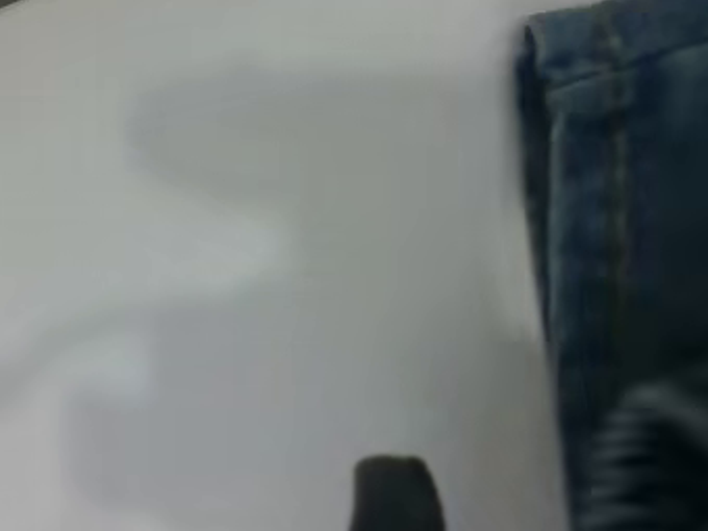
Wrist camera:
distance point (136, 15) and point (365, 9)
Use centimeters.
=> 6.0
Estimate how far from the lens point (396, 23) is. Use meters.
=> 0.326
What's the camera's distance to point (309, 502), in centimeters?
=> 32.5
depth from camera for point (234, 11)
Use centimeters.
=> 32.9
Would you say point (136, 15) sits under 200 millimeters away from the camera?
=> No.
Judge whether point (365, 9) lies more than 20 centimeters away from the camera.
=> Yes.
